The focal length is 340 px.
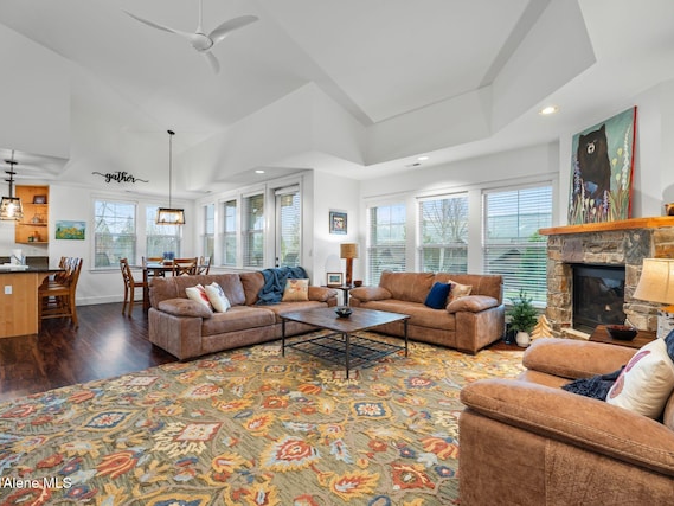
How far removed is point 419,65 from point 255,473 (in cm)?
427

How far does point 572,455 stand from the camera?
3.83 ft

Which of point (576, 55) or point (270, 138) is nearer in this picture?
point (576, 55)

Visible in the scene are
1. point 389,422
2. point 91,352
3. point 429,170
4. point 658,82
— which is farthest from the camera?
point 429,170

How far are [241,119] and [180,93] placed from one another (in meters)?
1.02

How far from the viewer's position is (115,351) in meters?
3.97

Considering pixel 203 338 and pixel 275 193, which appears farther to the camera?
pixel 275 193

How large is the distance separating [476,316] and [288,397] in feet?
7.70

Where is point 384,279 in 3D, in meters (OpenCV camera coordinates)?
(0.76, 0.42, 5.57)

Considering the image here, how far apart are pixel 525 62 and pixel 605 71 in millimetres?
842

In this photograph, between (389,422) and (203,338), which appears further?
(203,338)

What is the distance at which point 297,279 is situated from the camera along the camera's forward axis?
5.48 m

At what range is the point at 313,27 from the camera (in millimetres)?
3720

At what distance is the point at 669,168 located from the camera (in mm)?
2956

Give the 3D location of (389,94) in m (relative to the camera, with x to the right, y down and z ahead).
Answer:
(0.70, -2.14, 4.64)

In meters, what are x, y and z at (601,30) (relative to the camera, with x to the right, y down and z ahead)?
(1.77, -1.50, 2.35)

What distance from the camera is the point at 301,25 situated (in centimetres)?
372

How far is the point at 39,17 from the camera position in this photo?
14.7ft

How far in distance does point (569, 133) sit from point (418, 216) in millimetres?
2354

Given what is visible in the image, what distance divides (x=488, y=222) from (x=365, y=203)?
2247 millimetres

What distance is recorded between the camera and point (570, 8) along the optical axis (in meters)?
2.76

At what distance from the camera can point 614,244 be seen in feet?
10.9

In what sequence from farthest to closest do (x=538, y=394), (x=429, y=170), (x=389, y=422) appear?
(x=429, y=170) → (x=389, y=422) → (x=538, y=394)
